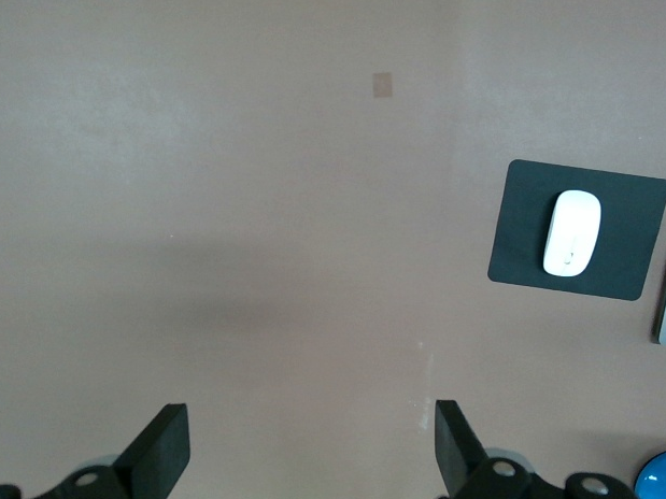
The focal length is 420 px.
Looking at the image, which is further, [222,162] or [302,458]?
[302,458]

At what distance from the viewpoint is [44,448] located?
65.1 centimetres

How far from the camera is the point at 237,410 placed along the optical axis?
2.023ft

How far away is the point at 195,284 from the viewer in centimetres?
58.7

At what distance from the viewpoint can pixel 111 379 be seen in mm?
622

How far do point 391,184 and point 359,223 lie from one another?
0.213ft

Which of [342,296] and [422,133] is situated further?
[342,296]

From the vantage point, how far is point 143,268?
0.589 m

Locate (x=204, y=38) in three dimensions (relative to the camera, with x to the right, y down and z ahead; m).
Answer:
(-0.162, -0.268, 0.530)

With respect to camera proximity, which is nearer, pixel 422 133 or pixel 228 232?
pixel 422 133

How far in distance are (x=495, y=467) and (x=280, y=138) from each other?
496 millimetres

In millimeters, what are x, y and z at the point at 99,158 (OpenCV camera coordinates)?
(-316, -123, 566)

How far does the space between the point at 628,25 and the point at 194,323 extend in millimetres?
676

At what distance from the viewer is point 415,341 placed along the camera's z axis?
1.898 ft

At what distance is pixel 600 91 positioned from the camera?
1.664 ft

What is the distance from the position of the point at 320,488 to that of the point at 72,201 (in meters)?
0.552

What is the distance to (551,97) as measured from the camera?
0.512m

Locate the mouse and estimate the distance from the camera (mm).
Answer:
(571, 233), 517 mm
